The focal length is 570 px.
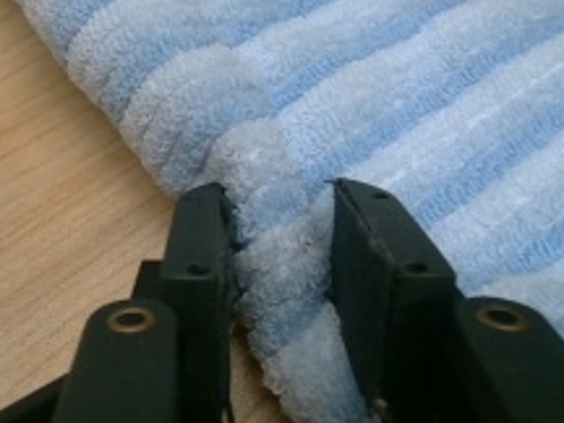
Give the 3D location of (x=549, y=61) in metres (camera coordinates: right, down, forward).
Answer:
(0.059, -0.033, 0.130)

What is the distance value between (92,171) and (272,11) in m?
0.050

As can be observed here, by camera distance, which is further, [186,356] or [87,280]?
[87,280]

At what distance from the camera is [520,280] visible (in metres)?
0.101

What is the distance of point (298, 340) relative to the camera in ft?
0.291

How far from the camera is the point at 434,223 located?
10.2 centimetres

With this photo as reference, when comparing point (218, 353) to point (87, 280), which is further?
point (87, 280)

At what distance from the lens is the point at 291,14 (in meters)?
0.116

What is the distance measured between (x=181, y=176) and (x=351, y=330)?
0.122 feet

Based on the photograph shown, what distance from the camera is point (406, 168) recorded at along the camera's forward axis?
0.105m

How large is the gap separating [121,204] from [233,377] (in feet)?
0.147

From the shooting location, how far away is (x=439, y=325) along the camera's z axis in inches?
2.96

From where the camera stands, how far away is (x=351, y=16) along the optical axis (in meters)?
0.122

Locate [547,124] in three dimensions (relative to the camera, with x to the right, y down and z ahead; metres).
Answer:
(0.053, -0.018, 0.119)

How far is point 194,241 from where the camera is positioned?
0.078m

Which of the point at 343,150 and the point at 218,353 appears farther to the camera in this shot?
the point at 343,150

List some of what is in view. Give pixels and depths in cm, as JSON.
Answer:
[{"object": "towel", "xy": [453, 82], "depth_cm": 12.0}]

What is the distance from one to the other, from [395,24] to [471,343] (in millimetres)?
81
